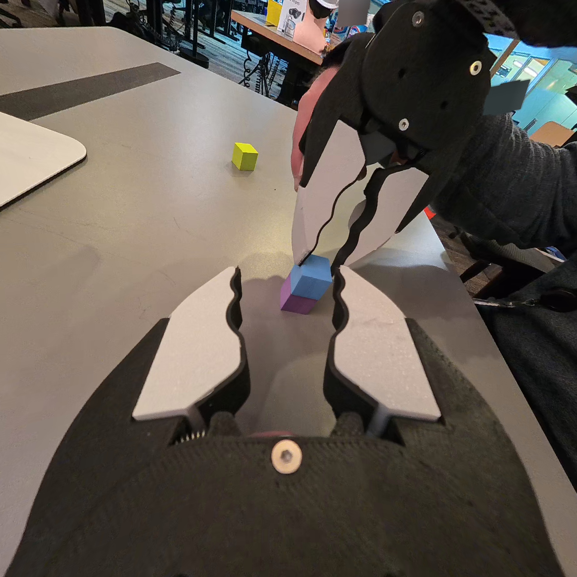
depth from camera for pixel (x=379, y=88)
(A) 129 millimetres (B) 191 millimetres
Answer:
A
depth from camera for pixel (x=293, y=337)
(A) 120 millimetres (B) 202 millimetres (C) 338 millimetres (D) 566 millimetres
Answer:
B
depth from camera for pixel (x=295, y=169)
(A) 180 millimetres (B) 101 millimetres
Answer:
A
